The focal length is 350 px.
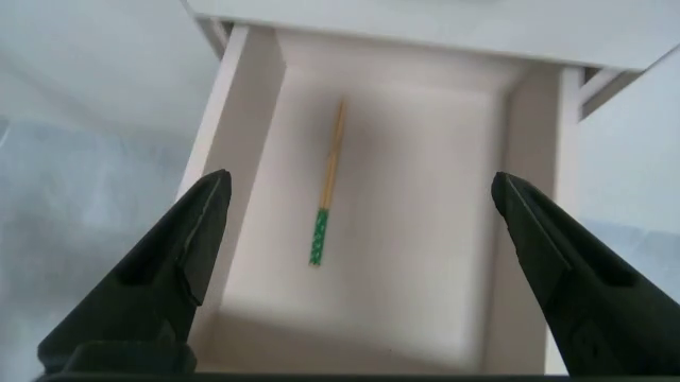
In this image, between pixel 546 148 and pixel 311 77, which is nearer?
pixel 546 148

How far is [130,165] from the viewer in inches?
35.07

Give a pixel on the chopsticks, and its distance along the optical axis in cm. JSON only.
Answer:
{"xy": [326, 196], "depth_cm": 45.2}

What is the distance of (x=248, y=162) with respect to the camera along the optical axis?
0.425m

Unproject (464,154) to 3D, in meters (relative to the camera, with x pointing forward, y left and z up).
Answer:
(0.441, -0.162, 0.048)

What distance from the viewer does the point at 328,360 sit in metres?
0.403

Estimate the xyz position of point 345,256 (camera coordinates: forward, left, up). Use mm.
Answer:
(435, -10, -81)

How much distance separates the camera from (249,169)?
432 mm

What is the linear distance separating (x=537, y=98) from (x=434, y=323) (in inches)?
10.73

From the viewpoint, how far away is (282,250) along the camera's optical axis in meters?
0.442

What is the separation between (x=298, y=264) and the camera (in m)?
0.437

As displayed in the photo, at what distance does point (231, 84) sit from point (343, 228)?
21.7 centimetres

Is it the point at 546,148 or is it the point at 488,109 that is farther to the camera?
the point at 488,109

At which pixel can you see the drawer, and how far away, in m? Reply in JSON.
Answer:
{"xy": [239, 159], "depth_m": 0.401}

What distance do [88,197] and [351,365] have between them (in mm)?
841

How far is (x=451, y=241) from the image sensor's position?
428mm

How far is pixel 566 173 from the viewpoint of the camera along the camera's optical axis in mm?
295

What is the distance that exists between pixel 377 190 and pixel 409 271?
10.9 cm

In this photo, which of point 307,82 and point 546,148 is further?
point 307,82
